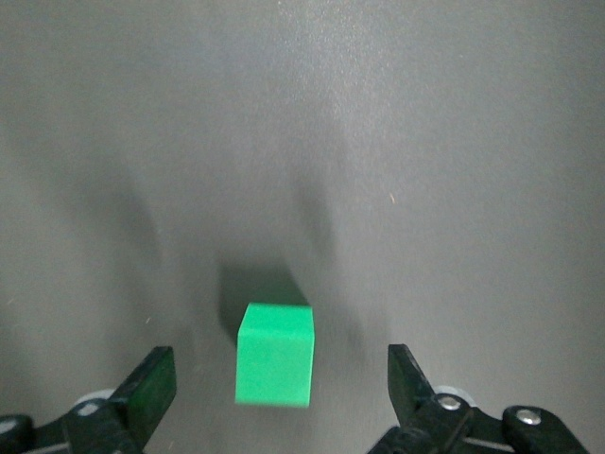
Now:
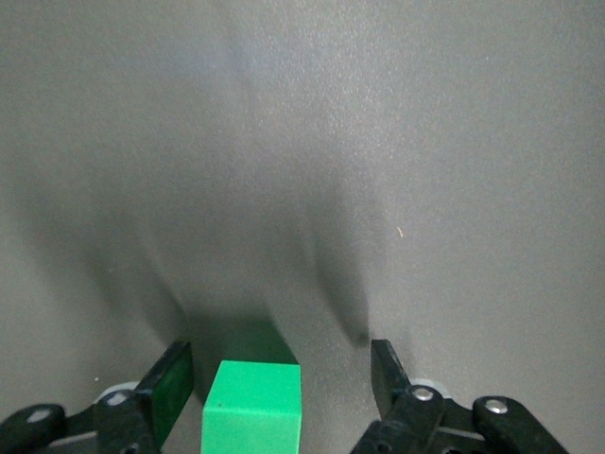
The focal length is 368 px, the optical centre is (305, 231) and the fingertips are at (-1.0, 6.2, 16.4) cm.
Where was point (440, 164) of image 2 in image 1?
[425, 142]
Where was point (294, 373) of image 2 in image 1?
[307, 311]
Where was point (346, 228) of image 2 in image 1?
[348, 195]
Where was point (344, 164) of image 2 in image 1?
[346, 142]
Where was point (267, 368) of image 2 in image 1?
[285, 309]
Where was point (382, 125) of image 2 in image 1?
[376, 111]
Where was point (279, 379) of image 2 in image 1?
[295, 315]
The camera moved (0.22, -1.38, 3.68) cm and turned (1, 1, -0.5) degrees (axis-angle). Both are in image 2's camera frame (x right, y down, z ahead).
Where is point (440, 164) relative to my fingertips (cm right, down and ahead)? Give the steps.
Match in image 1: (425, 142)
Lens distortion: small
With the camera's turn undone = (425, 142) rotated by (-1, -1, 0.5) degrees = (418, 150)
Shift in x = 418 − 440 = -22 px
Pixels from centre = 418 − 305 = 113 px
Depth = (focal length × move right − pixels from centre × move ahead) / shift = (368 × 0.22 − 113 × 3.68) / (-22) = (80.96 − 415.84) / (-22) = -334.88 / (-22) = 15.2 cm
Right of the camera = (x − centre x) × depth / focal length = (440 − 305) × 15.2 / 368 = 5.6 cm
Down from the camera = (y − centre y) × depth / focal length = (164 − 231) × 15.2 / 368 = -2.8 cm
Offset = (right, down, depth) − fingertips = (5.6, -2.8, 15.2) − (-1.0, 6.2, 16.4) = (6.6, -9.0, -1.2) cm
If I closed now, would that point be between the fingertips? no
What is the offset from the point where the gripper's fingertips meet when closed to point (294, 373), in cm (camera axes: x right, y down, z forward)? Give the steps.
Match in image 1: (307, 311)
Lens distortion: small
With the camera's turn undone = (307, 311) rotated by (-1, -1, 0.5) degrees = (300, 318)
Shift in y = 318 − 373 = -55 px
Pixels from centre = 318 − 231 = 87 px
Depth = (focal length × move down − pixels from centre × move ahead) / shift = (368 × (-1.38) − 87 × 3.68) / (-55) = (-507.84 − 320.16) / (-55) = -828 / (-55) = 15.1 cm
Right of the camera = (x − centre x) × depth / focal length = (294 − 305) × 15.1 / 368 = -0.5 cm
Down from the camera = (y − centre y) × depth / focal length = (373 − 231) × 15.1 / 368 = 5.8 cm
Offset = (right, down, depth) − fingertips = (-0.5, 5.8, 15.1) − (-1.0, 6.2, 16.4) = (0.5, -0.4, -1.3) cm
If I closed now, would that point be between the fingertips? yes
